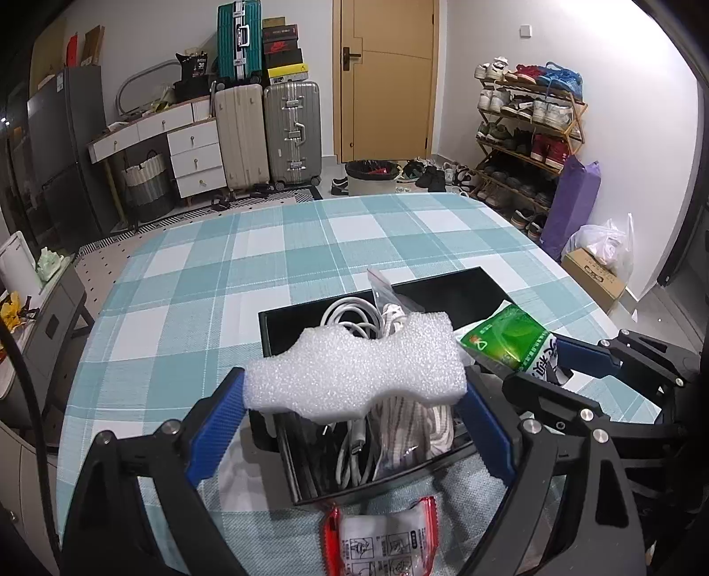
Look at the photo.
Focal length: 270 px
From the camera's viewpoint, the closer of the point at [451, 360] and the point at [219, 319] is the point at [451, 360].
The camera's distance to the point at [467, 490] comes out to 0.150 metres.
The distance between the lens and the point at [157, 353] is 0.224 metres.
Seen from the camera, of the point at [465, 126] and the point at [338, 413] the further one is the point at [465, 126].
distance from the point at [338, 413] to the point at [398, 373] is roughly 0.028 metres
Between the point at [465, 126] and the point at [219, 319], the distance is 2.269 metres.
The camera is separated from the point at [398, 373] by 0.104 metres.
